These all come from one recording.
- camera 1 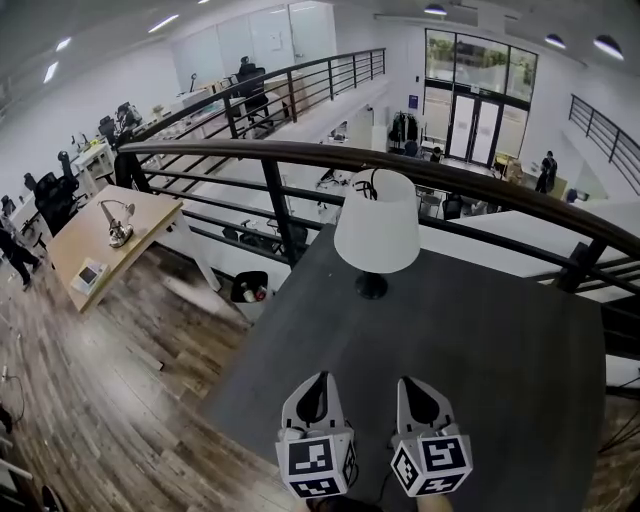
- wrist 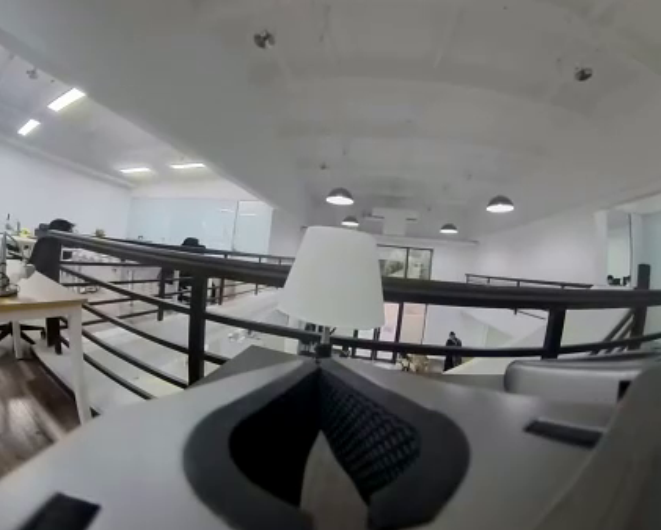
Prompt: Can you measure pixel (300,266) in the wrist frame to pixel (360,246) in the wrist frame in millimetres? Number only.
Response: 111

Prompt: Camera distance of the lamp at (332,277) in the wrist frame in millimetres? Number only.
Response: 393

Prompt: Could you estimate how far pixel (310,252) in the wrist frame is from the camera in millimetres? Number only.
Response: 409

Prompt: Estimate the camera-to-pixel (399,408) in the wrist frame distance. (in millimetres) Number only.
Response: 73

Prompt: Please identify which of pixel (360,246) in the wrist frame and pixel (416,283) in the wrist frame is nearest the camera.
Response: pixel (360,246) in the wrist frame

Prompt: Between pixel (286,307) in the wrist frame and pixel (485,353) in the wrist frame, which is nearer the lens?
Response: pixel (286,307) in the wrist frame

